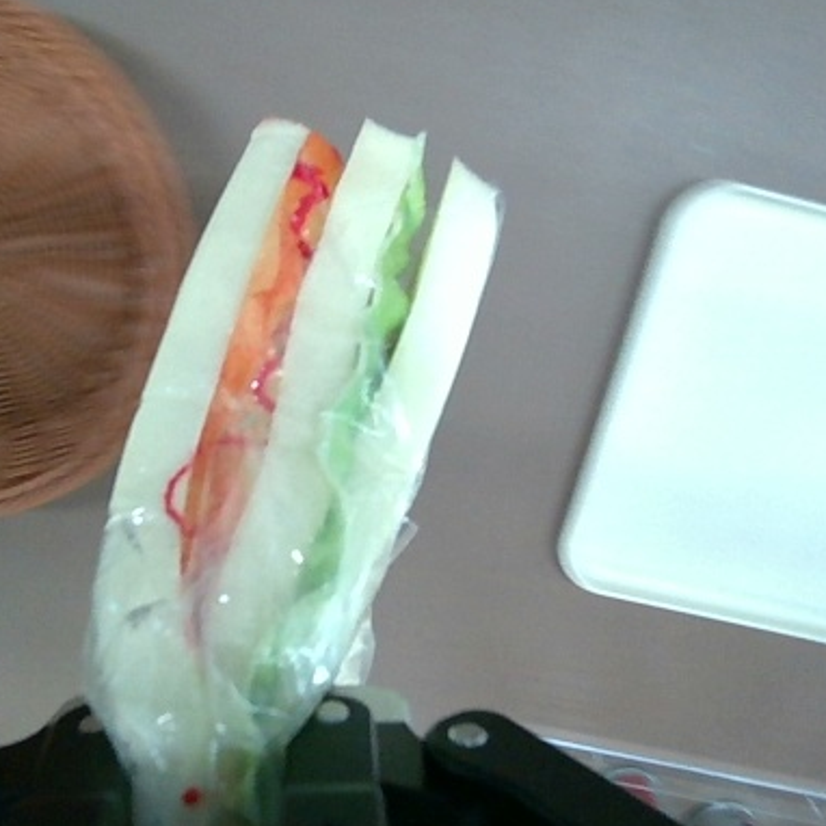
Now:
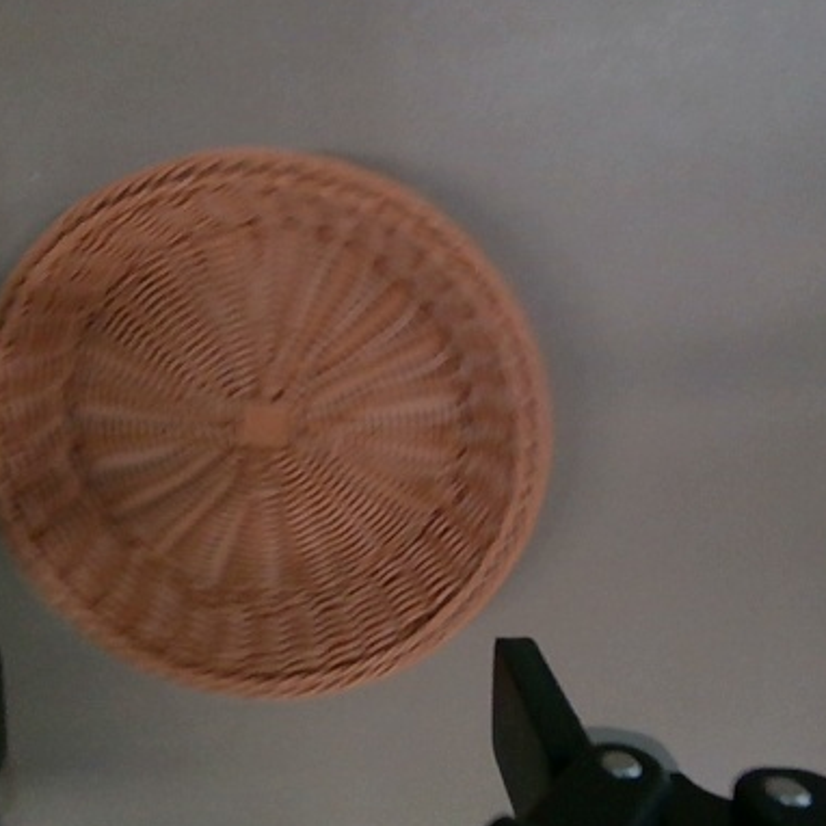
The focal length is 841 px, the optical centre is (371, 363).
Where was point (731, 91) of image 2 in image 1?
[457, 103]
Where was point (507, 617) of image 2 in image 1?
hidden
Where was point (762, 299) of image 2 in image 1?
hidden
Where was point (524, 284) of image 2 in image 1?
hidden
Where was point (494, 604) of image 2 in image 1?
hidden
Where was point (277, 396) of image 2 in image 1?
out of view
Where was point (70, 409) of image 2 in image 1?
out of view
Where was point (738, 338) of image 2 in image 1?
hidden
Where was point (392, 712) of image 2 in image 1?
[0, 564]
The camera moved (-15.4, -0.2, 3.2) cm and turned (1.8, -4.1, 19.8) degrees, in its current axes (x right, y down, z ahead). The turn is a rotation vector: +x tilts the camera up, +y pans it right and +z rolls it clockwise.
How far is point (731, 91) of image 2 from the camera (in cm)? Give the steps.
Match in image 1: (457, 103)
Lens distortion: small
Without the rotation = (457, 103) rotated by (-1.8, 4.1, -19.8) degrees = (427, 106)
Shift in x = 427 − 731 = -304 px
Pixels from centre = 427 − 371 = 56 px
Depth = (focal length × move right − pixels from centre × move ahead) / shift = (841 × (-15.4) − 56 × 3.2) / (-304) = (-12951.4 − 179.2) / (-304) = -13130.6 / (-304) = 43.2 cm
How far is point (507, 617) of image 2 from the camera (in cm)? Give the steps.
Match in image 1: hidden, so can't triangulate
Depth ≈ 50.5 cm
